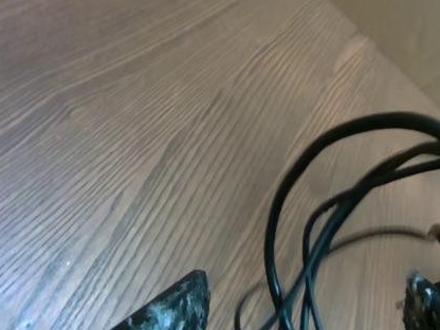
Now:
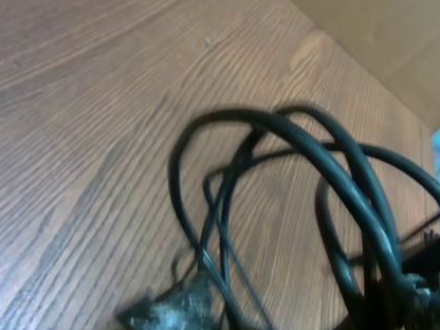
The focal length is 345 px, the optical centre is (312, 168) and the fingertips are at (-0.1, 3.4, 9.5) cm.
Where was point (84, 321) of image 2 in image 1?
[147, 292]
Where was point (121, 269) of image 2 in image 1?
[178, 249]
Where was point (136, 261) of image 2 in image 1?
[191, 244]
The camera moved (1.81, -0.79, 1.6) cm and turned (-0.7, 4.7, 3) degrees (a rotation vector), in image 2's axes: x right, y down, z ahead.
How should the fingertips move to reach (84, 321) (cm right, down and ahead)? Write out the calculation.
Match in image 1: (147, 292)
Lens distortion: small
Without the rotation = (147, 292) rotated by (0.7, -4.7, -3) degrees = (119, 302)
Parallax in x = 119 - 84 = 35 px
Pixels from centre = 119 - 312 = -193 px
Depth = (focal length * move right - pixels from centre * move ahead) / parallax = (345 * 1.81 - (-193) * 1.6) / 35 = (624.45 - (-308.8)) / 35 = 933.25 / 35 = 26.7 cm
Right of the camera ~ -17.9 cm
Down from the camera ~ 12.0 cm
Offset = (right, down, depth) - fingertips = (-17.9, 12.0, 26.7) - (-0.1, 3.4, 9.5) = (-17.8, 8.6, 17.2) cm
Would the fingertips close on that exact spot? no
